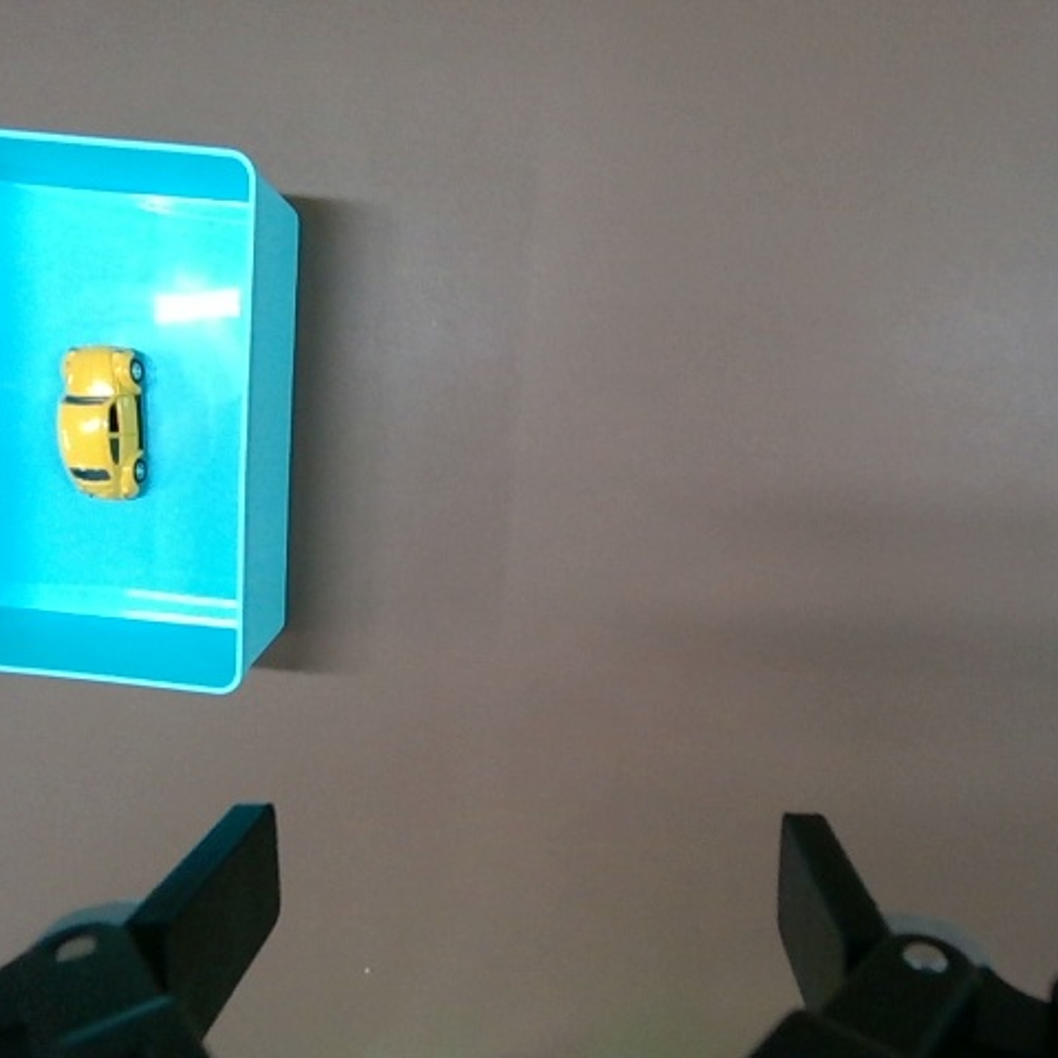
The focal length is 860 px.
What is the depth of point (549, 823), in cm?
64.6
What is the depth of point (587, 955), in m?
0.66
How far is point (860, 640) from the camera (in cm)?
62.1
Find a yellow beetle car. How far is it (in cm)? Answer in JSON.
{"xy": [100, 408], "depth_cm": 56.5}
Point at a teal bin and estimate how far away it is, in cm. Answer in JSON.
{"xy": [27, 247], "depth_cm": 58.6}
